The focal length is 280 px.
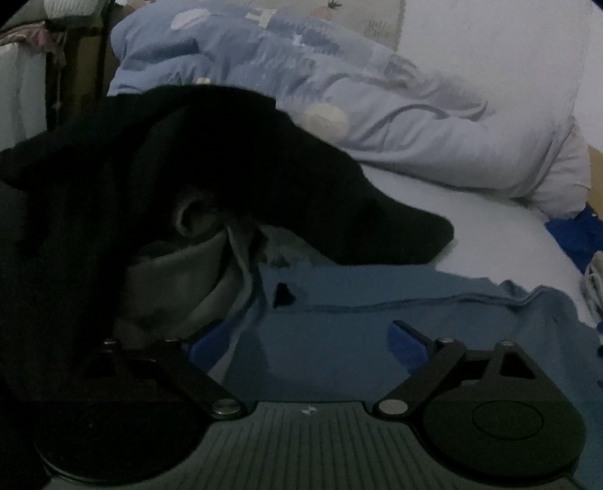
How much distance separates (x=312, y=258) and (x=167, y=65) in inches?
19.30

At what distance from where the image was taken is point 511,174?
0.51m

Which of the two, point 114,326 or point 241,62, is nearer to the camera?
point 114,326

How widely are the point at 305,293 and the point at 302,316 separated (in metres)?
0.02

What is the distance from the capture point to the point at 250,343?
0.560 feet

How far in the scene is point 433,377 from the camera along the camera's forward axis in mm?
70

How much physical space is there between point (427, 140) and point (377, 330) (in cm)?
39.3

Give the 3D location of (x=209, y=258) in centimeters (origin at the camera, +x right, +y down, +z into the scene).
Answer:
(-6.9, 0.1, 18.5)

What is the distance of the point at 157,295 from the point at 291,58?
0.46m

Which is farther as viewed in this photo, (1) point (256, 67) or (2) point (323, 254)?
(1) point (256, 67)

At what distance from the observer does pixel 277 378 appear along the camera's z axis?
0.511 ft

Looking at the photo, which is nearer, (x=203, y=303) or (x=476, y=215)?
(x=203, y=303)

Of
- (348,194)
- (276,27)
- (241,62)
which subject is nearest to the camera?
(348,194)

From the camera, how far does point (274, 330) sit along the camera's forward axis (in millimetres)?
182

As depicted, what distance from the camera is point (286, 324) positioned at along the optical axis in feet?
0.62

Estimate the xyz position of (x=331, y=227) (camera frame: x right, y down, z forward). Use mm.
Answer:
(19, -26, 239)

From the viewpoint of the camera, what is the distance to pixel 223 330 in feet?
0.42

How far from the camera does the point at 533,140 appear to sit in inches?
18.78

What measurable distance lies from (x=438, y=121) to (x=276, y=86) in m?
0.31

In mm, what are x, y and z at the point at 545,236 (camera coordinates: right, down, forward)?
(592, -52, 519)

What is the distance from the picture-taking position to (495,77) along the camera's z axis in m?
0.77

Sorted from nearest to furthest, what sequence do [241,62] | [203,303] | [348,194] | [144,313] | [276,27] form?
[144,313] < [203,303] < [348,194] < [241,62] < [276,27]

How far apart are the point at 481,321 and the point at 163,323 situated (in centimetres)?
25.6
